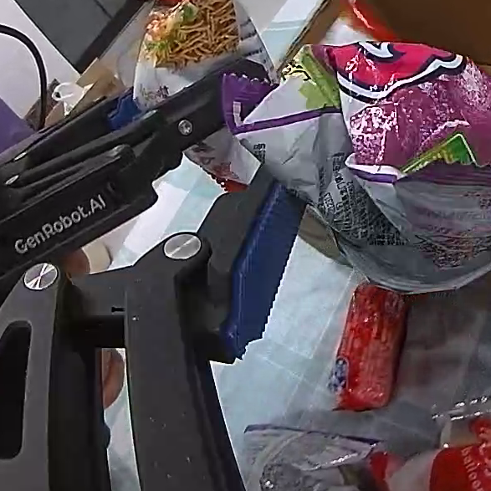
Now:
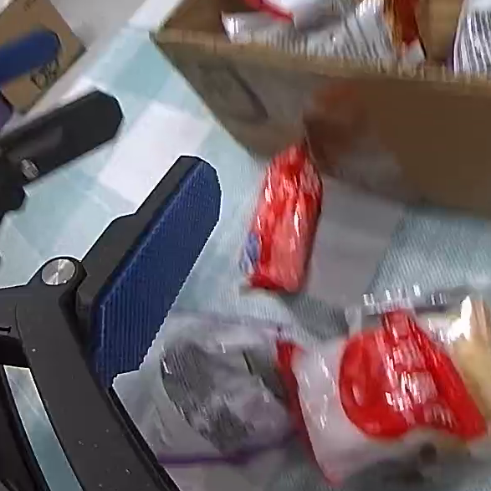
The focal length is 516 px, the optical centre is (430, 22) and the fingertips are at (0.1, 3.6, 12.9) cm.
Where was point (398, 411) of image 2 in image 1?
out of view
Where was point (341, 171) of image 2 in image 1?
[424, 282]
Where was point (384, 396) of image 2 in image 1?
out of view
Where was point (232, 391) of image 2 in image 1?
out of view
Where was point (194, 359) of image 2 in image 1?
[292, 476]
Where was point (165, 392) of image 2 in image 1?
out of view
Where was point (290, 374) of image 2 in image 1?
[384, 484]
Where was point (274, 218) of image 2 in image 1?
[361, 343]
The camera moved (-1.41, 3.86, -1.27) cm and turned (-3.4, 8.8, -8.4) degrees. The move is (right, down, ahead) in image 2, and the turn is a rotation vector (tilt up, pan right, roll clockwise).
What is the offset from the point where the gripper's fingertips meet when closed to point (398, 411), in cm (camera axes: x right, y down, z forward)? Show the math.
Same point in image 1: out of view, so can't triangulate
Depth by eye ~ 14.6 cm
Right of the camera ~ -1.1 cm
Down from the camera ~ 14.0 cm
Offset = (right, down, depth) - fingertips = (-1.1, 14.0, 14.6) - (0.1, 3.6, 12.9) = (-1.2, 10.4, 1.7) cm
Is that point where the fingertips would close? no
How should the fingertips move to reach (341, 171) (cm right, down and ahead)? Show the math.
Same point in image 1: (424, 282)
Lens distortion: too large to triangulate
Depth by eye ~ 26.7 cm
Right of the camera ~ -4.8 cm
Down from the camera ~ 8.0 cm
Offset = (right, down, depth) - fingertips = (-4.8, 8.0, 26.7) - (0.1, 3.6, 12.9) = (-4.9, 4.4, 13.8) cm
Is that point where the fingertips would close? no
